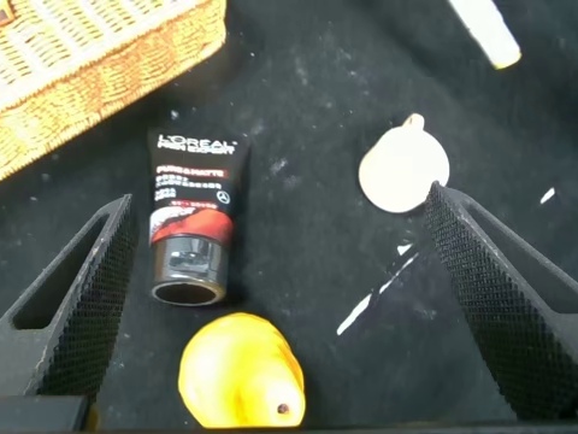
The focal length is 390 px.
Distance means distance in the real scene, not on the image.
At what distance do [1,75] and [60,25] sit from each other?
0.194 feet

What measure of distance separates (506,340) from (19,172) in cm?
28.9

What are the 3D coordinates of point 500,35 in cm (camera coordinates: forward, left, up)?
(25.0, -12.9, 11.1)

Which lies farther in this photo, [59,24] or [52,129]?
[59,24]

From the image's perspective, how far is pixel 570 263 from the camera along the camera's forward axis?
1.111 feet

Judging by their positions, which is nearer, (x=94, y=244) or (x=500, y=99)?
(x=94, y=244)

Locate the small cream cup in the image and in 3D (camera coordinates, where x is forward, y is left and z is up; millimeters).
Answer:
[401,169], at (286, -79, 34)

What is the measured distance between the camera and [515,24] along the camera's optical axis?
16.17 inches

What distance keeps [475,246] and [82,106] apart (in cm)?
25.3

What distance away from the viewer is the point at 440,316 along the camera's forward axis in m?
0.30

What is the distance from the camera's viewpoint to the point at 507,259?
0.09 m

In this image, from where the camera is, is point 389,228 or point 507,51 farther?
point 389,228

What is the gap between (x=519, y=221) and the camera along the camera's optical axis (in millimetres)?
340

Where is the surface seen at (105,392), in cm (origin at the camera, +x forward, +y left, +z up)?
(22.7, 11.2, -10.7)

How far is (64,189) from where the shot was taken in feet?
0.84

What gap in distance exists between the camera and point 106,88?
0.831 ft

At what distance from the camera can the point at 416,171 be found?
28.6cm

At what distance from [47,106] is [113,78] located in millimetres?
48

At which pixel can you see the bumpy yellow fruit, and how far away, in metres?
(239, 374), 0.188 metres
